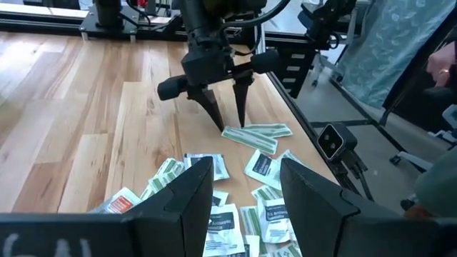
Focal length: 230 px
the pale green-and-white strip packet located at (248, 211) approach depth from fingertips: 13.4 cm
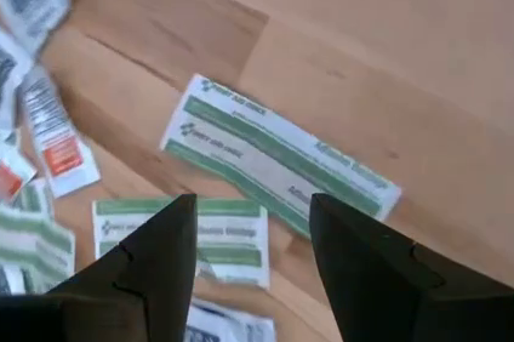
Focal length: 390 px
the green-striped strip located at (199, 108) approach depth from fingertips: 6.3 cm
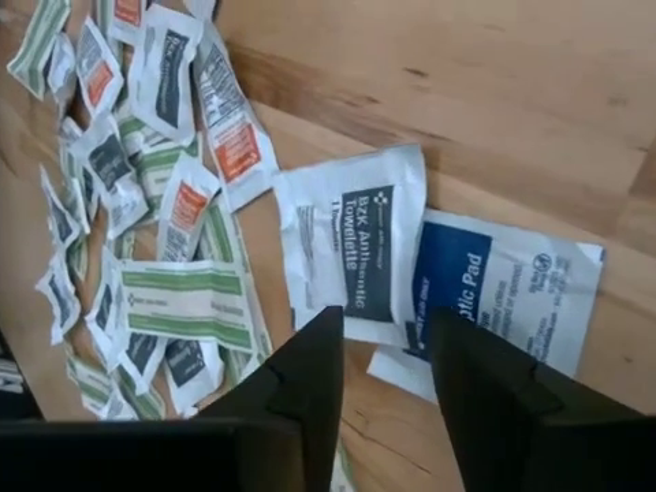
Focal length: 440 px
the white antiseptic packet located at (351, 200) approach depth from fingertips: 3.0 cm
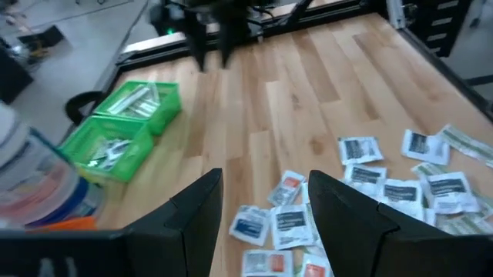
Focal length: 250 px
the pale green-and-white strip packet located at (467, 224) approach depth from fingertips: 13.4 cm
